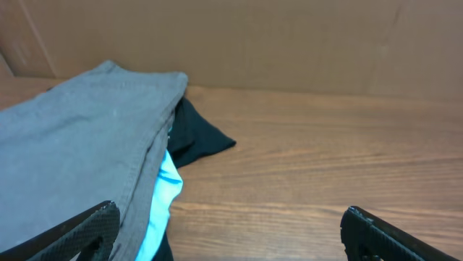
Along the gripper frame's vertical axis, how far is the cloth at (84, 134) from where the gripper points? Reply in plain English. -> It's 3.2 inches down.
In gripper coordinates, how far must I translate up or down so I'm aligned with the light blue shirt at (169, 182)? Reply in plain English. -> Move 5.2 inches down.
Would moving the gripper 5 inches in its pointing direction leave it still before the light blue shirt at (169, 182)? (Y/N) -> Y.
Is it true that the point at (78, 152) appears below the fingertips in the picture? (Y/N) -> N.
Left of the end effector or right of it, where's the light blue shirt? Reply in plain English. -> I'd say left.
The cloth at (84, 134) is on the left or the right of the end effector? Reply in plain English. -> Hmm, left.
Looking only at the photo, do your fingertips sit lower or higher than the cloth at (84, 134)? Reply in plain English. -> The fingertips are lower in the photo.
